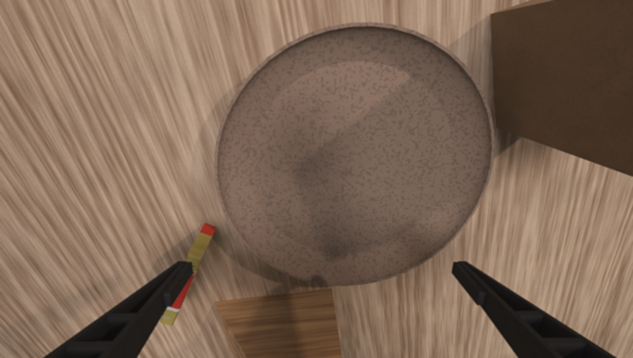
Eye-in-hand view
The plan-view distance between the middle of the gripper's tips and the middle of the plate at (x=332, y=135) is 1.0 inches.
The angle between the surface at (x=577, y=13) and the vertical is 0°.
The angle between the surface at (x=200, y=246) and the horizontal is 90°.
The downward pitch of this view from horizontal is 66°.
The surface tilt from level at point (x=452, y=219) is 43°.
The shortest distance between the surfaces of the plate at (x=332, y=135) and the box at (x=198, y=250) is 0.6 inches.
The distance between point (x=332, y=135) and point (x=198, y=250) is 3.5 inches.
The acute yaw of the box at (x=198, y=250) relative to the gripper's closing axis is 64°.
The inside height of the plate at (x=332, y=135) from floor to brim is 0.5 inches.
